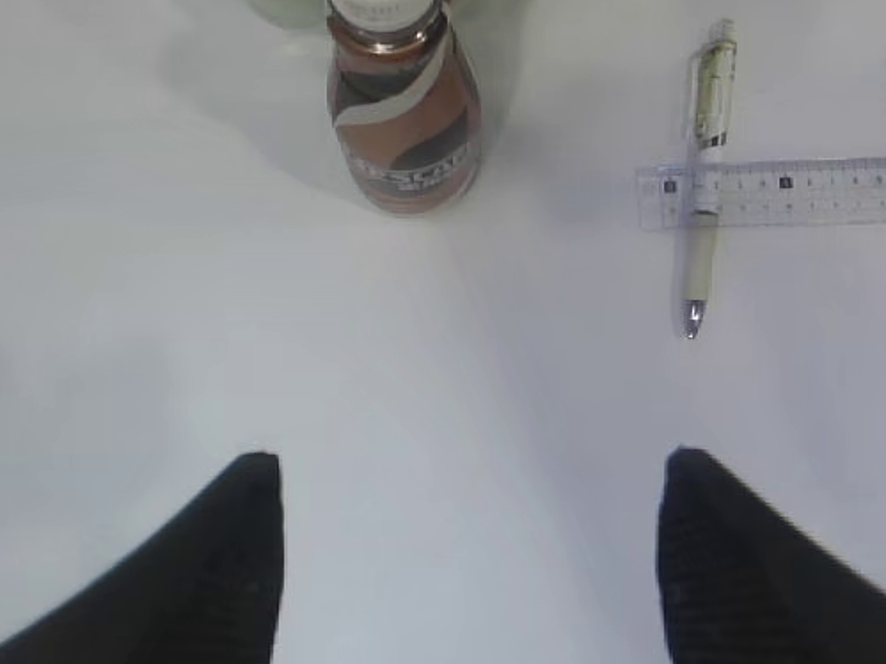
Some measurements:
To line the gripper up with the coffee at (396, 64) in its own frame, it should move 2 centimetres to the left and 4 centimetres up.
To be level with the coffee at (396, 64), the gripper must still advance 17 centimetres.
